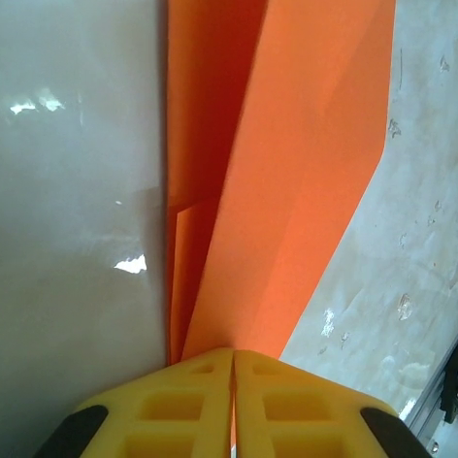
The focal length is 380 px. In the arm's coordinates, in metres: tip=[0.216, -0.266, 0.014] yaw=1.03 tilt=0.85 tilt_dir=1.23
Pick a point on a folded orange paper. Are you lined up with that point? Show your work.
Folded orange paper: pixel (305, 166)
Going straight down, the gripper lands at: (224, 362)
Error right in the picture ≈ 0.028 m
Error up in the picture ≈ 0.046 m
Picture right, in the arm's axes = (cos(yaw), sin(yaw)) = (cos(1.03), sin(1.03)) = (0.515, 0.857)
Picture up, in the arm's axes = (-sin(yaw), cos(yaw)) = (-0.857, 0.515)
Move = error right × picture right + error up × picture up = 0.028 × (0.515, 0.857) + 0.046 × (-0.857, 0.515) = (-0.025, 0.048) m
Target = tip + move = (0.216, -0.266) + (-0.025, 0.048) = (0.191, -0.218) m
Length of the move = √((-0.025)² + 0.048²) = 0.054 m
Lined up (within 0.02 m)? 0.054 ≥ 0.02, so no
